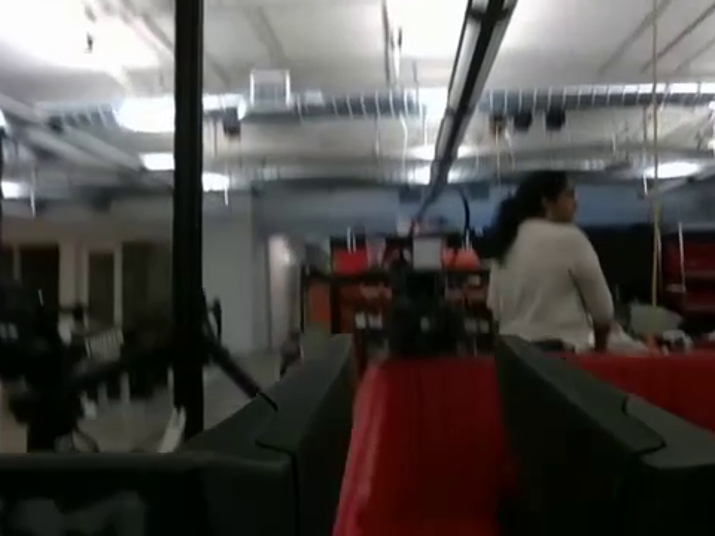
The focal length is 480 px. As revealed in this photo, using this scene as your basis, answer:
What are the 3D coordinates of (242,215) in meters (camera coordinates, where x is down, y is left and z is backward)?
(-0.586, 1.276, -5.391)

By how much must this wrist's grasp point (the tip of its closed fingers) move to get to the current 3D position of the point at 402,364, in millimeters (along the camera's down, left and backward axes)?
(100, -41, -485)

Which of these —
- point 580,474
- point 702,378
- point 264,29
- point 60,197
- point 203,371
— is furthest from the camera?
point 60,197

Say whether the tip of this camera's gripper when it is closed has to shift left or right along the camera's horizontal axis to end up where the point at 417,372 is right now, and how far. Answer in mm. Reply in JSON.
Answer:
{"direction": "right", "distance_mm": 61}

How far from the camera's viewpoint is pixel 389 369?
1.906ft

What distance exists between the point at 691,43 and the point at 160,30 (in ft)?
12.381

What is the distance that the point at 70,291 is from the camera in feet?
16.852

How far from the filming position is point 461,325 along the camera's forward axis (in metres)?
0.613

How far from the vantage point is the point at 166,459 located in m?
0.035

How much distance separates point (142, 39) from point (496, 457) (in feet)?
11.946

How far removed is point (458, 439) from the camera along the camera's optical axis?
1.958ft

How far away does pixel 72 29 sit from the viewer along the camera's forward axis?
318.2cm

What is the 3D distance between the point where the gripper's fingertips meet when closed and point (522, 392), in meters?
0.027

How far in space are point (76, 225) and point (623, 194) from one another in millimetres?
5840

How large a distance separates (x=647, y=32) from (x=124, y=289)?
5.227 m

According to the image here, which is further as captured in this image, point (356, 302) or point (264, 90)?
point (264, 90)

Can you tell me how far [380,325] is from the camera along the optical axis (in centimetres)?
62.0

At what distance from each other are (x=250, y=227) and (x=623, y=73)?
12.643 ft

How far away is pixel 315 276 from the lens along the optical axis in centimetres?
274.4

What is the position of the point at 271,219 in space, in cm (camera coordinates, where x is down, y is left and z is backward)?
(-53.7, 94.7, -539.1)

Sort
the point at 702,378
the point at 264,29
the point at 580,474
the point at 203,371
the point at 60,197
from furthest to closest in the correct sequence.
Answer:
1. the point at 60,197
2. the point at 264,29
3. the point at 203,371
4. the point at 702,378
5. the point at 580,474

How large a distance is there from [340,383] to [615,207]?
18.743 feet

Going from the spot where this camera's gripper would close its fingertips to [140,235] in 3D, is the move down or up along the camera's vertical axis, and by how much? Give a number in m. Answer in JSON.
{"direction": "up", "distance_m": 0.358}

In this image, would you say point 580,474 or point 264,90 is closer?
point 580,474

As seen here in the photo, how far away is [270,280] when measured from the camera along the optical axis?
17.577 feet

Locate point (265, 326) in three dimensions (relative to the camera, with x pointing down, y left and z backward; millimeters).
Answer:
(644, 997, -5303)

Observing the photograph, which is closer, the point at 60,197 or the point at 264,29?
the point at 264,29
